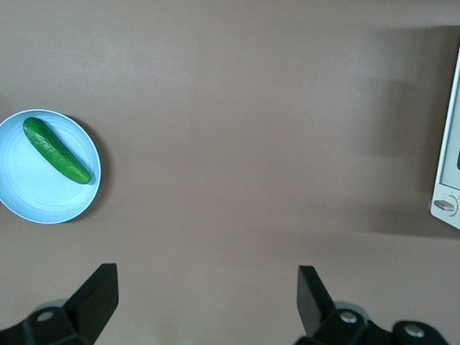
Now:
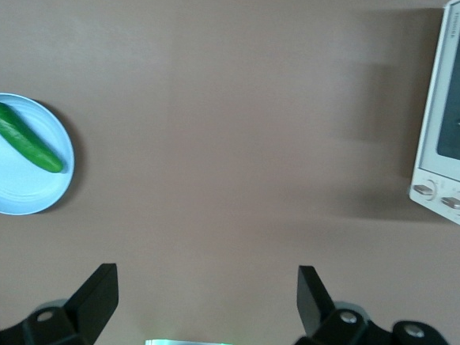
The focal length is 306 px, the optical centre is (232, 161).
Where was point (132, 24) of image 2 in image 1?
[158, 45]
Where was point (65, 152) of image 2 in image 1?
[93, 164]
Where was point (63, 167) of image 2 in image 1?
[91, 179]
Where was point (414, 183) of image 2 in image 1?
[435, 198]
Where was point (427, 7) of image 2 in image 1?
[444, 25]
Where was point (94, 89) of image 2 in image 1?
[122, 105]
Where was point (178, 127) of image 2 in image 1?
[200, 142]
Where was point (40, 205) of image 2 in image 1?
[68, 214]
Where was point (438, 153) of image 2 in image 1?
[459, 168]
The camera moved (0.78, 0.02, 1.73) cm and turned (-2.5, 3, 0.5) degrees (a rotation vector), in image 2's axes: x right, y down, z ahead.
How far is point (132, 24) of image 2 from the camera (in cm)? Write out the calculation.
Same point in image 1: (158, 45)
Lens distortion: small
Without the rotation = (158, 45) rotated by (2.5, -3, -0.5) degrees = (138, 28)
Parallax in x = 138 − 132 = 6 px, too small to triangulate
Depth by eye ≈ 54.8 cm
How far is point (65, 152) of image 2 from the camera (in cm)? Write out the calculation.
Same point in image 1: (93, 164)
Lens distortion: small
Without the rotation = (93, 164) rotated by (2.5, -3, -0.5) degrees = (73, 152)
Parallax in x = 73 − 65 = 8 px, too small to triangulate
Depth by eye ≈ 57.3 cm
